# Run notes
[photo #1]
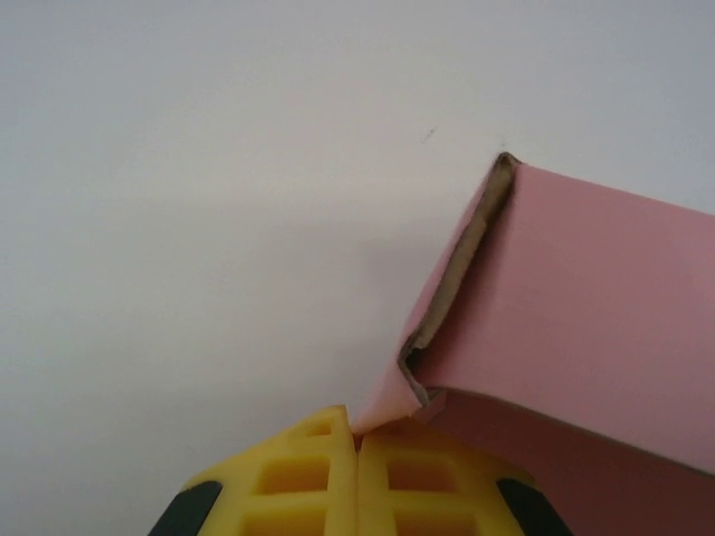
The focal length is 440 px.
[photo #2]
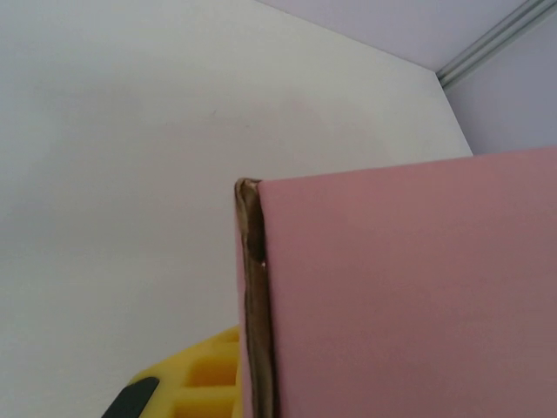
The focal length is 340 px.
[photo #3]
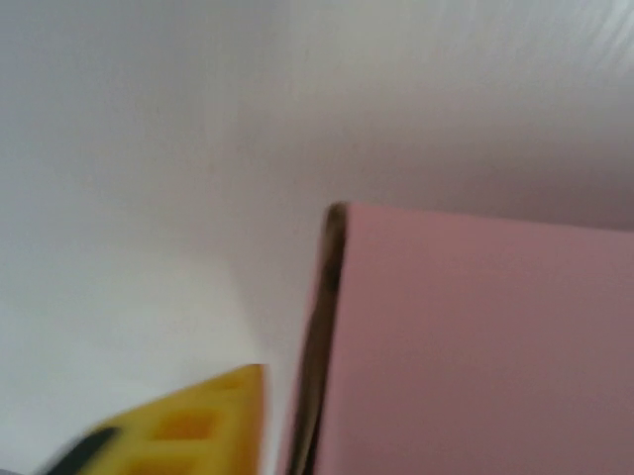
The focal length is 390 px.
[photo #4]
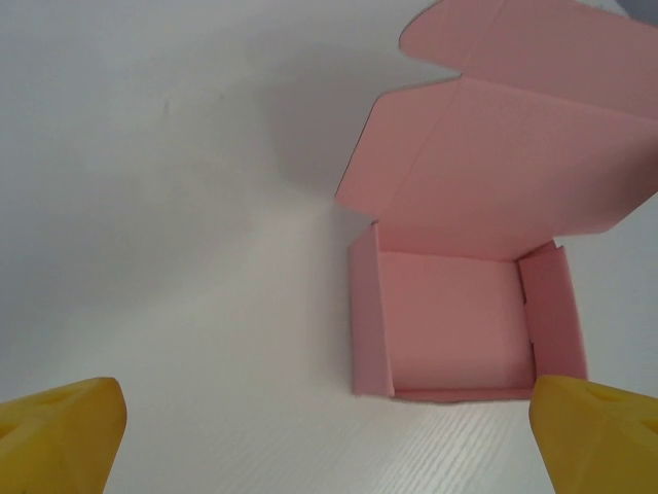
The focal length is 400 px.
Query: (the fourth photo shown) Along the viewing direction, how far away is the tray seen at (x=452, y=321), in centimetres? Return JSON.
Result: {"estimate_cm": 29.5}
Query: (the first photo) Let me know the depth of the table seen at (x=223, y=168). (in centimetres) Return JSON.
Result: {"estimate_cm": 23.7}
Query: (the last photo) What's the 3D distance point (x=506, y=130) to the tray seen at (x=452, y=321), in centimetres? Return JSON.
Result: {"estimate_cm": 14.6}
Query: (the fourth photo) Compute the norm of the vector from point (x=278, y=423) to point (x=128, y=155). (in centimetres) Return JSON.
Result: {"estimate_cm": 19.3}
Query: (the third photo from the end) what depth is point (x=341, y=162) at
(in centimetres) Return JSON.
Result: {"estimate_cm": 46.1}
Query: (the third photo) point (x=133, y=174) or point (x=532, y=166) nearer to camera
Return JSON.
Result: {"estimate": "point (x=532, y=166)"}
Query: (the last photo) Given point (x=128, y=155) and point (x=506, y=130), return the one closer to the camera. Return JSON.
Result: {"estimate": "point (x=506, y=130)"}
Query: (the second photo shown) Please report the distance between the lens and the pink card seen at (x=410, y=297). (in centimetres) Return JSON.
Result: {"estimate_cm": 4.8}
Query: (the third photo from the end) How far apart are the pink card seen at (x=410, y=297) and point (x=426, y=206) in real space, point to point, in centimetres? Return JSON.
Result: {"estimate_cm": 1.5}
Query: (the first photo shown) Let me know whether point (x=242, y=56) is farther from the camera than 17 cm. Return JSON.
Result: {"estimate": true}
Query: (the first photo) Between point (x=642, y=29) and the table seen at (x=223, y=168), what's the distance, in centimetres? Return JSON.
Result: {"estimate_cm": 31.8}
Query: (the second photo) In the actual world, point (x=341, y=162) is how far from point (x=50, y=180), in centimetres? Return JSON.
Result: {"estimate_cm": 33.3}
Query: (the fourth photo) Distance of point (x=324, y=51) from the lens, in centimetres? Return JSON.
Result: {"estimate_cm": 34.2}
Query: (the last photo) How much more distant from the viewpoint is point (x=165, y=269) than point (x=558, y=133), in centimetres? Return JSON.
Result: {"estimate_cm": 3.9}
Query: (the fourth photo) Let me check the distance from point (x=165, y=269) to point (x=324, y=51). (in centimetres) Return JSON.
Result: {"estimate_cm": 22.6}
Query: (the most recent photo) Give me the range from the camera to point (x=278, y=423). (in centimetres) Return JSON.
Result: {"estimate_cm": 23.7}
